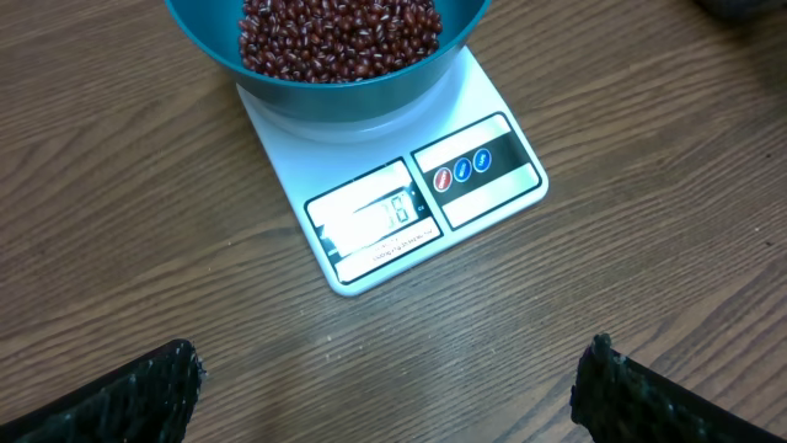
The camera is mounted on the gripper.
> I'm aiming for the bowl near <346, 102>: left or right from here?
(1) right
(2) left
2
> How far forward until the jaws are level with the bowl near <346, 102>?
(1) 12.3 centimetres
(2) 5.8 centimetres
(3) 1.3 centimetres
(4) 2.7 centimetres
1
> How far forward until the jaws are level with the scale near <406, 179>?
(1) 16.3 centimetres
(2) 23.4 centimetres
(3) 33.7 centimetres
1
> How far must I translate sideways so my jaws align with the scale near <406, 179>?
0.8 centimetres right
